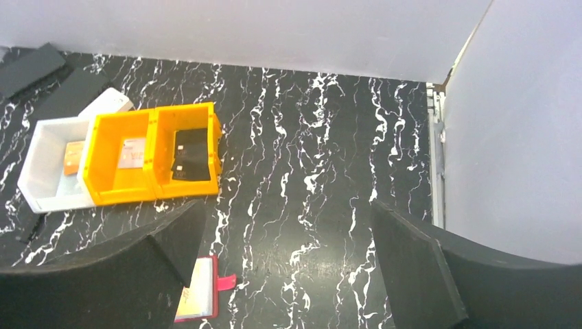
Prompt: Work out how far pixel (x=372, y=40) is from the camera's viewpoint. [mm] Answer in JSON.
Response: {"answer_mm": 626}

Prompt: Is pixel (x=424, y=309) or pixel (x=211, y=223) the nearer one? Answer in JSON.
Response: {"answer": "pixel (x=424, y=309)"}

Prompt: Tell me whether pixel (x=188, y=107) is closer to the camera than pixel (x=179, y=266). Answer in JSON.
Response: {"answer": false}

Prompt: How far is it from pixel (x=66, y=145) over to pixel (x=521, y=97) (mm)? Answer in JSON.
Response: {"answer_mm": 840}

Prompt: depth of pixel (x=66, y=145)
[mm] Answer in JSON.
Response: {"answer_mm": 646}

